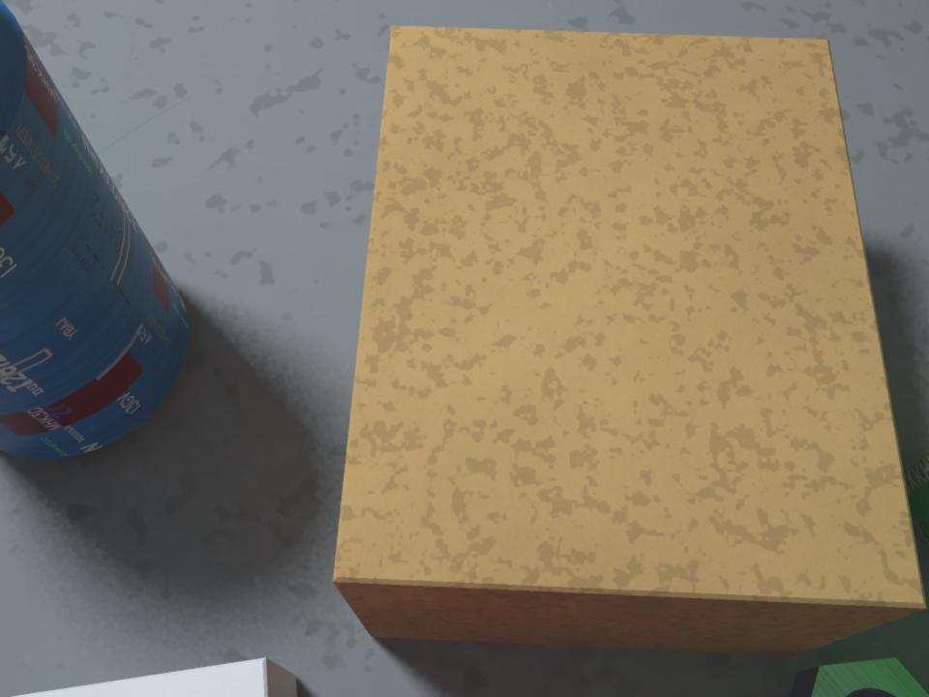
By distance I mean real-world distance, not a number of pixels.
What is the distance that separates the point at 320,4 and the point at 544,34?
0.450ft

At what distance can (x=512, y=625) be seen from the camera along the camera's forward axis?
0.668 feet

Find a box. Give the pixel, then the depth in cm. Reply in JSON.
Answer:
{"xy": [619, 352], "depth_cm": 18.4}

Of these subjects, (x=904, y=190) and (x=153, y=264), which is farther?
(x=904, y=190)

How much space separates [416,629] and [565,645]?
4.0cm

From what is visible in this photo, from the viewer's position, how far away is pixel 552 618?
0.627 ft

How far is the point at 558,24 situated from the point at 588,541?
0.22 m

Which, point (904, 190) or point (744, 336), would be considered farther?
point (904, 190)

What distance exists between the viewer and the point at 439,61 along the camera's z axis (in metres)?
0.22

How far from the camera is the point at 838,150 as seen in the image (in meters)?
0.21

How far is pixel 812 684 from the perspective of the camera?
0.697ft

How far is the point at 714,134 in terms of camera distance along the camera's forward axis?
8.19 inches

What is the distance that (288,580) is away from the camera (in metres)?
0.24

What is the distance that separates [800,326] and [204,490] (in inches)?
6.36

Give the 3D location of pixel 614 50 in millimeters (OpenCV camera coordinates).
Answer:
(37, -73, 219)

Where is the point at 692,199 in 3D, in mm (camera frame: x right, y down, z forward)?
(51, -33, 200)

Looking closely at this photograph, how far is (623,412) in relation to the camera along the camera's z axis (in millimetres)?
178
